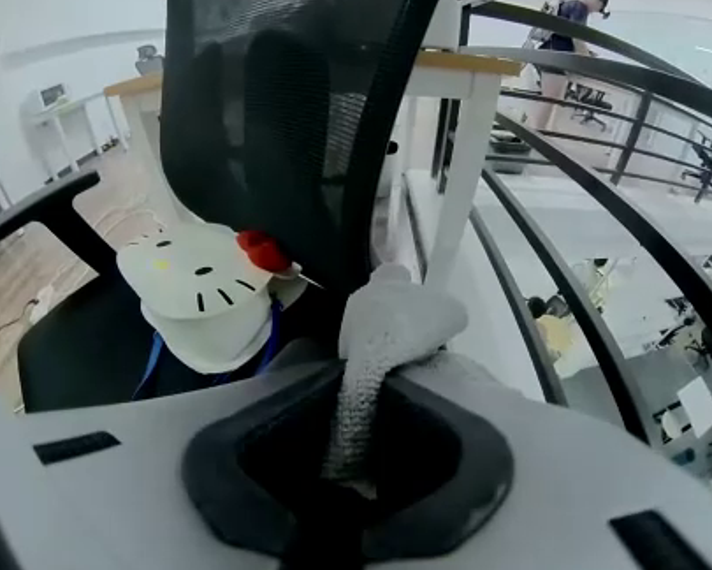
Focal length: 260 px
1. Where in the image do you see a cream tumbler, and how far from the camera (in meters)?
The camera can't see the cream tumbler from here.
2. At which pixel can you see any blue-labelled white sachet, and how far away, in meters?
I can't see the blue-labelled white sachet here.
